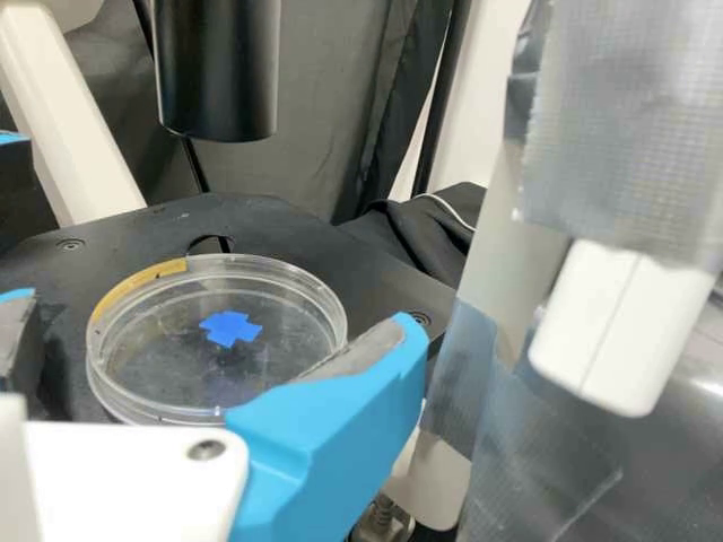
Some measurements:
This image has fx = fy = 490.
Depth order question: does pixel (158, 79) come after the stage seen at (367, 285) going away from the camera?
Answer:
No.
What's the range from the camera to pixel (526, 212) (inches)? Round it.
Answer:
4 inches.
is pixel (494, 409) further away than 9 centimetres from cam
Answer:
Yes.
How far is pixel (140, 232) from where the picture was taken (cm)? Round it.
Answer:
28 centimetres.
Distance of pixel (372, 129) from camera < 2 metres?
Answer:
Yes.
